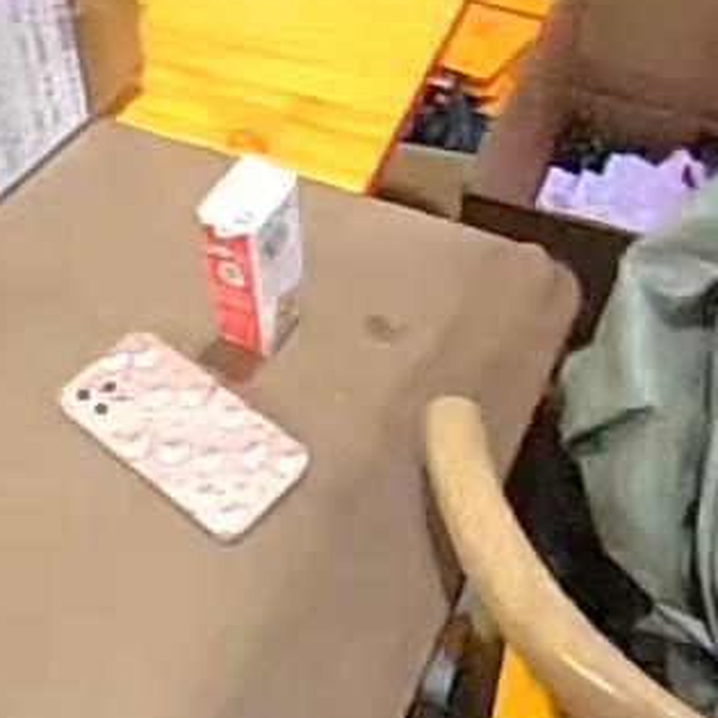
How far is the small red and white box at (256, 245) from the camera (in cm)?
83.7
